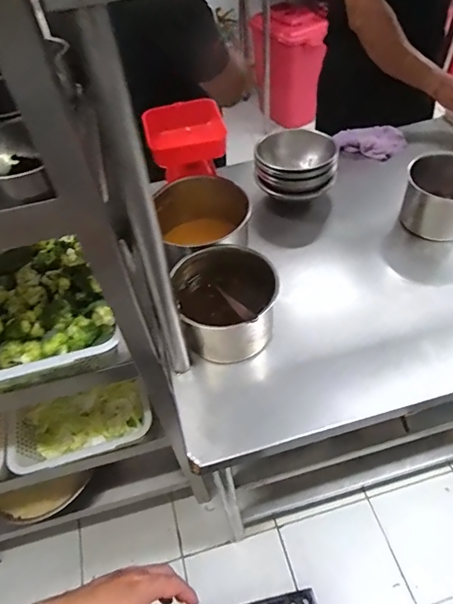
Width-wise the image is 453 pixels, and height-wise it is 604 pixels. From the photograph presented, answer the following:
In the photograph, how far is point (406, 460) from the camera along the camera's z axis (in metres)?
1.25

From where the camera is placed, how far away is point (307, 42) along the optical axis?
2.23 meters

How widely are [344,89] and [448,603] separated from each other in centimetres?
149.4

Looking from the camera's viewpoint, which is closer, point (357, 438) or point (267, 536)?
point (357, 438)

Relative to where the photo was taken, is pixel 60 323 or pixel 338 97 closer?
pixel 60 323

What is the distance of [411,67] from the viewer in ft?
3.36

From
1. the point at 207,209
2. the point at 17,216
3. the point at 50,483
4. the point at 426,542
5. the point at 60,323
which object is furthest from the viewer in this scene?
the point at 426,542

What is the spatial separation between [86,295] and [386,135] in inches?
31.96

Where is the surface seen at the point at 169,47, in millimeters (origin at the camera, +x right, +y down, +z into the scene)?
(-136, -604, 1022)

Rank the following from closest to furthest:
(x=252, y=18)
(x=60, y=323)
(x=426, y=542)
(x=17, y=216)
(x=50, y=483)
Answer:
(x=17, y=216) → (x=60, y=323) → (x=50, y=483) → (x=426, y=542) → (x=252, y=18)

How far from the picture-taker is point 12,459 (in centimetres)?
88.2

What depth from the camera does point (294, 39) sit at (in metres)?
2.23

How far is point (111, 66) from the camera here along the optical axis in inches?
15.75

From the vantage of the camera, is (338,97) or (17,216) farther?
(338,97)

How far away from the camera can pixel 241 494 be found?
117.0 cm

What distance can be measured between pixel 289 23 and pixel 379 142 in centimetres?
157.2

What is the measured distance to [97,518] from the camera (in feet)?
4.51

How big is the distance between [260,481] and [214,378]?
0.36 m

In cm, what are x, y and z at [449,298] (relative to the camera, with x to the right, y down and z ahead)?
(40.6, -0.6, 78.0)

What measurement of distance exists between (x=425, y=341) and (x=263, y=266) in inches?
12.16

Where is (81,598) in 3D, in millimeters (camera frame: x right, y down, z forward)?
(-147, 302, 437)

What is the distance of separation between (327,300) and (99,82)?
594mm

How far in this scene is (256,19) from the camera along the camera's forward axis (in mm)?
2276
